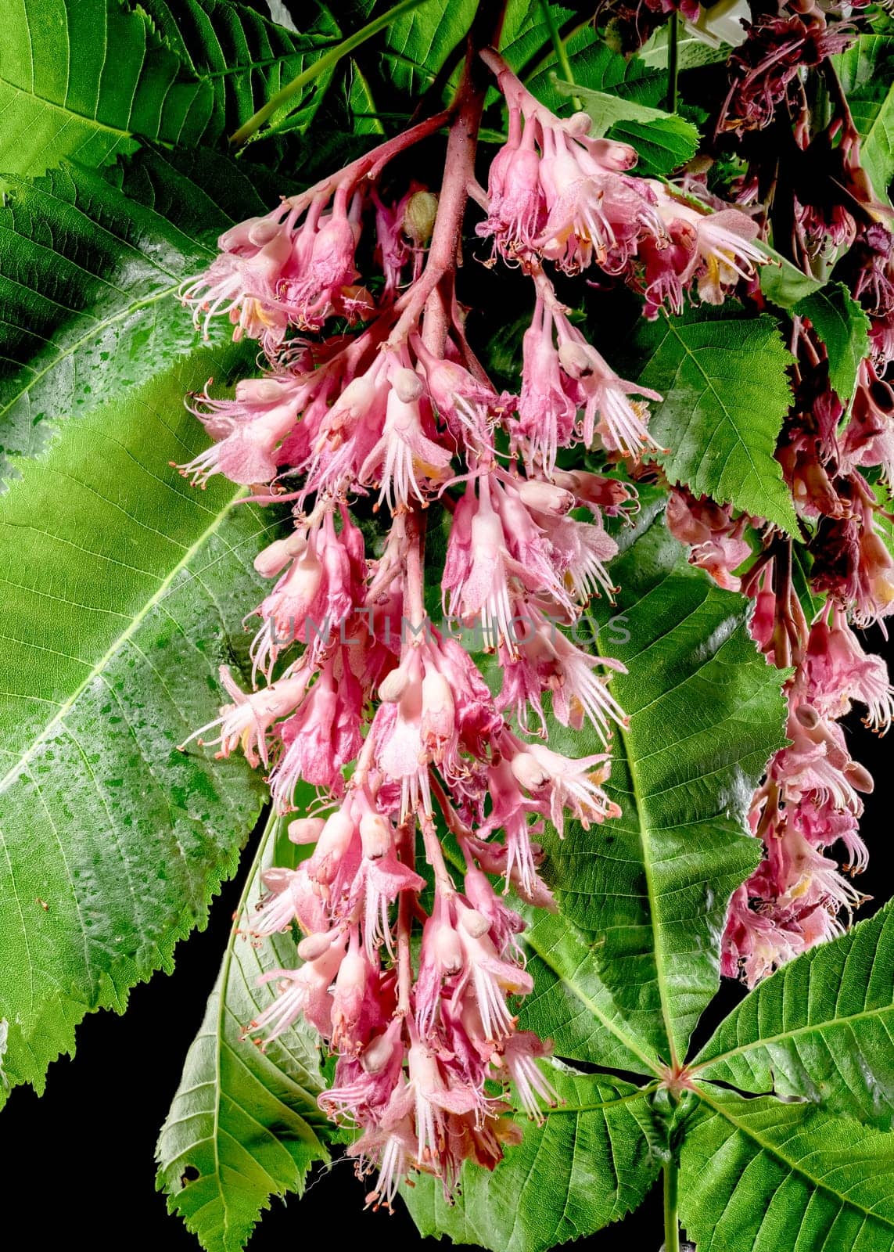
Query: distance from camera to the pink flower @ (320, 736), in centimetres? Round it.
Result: I'd say 26 cm.
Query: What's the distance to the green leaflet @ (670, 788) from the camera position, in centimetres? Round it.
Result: Its depth is about 30 cm.
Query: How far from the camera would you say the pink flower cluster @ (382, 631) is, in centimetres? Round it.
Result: Depth: 26 cm.
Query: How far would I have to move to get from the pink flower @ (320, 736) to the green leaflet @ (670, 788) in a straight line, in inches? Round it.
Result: Around 3 in.
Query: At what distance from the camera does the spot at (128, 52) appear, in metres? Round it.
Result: It's 0.30 m away.
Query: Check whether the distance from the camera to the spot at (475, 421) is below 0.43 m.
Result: Yes
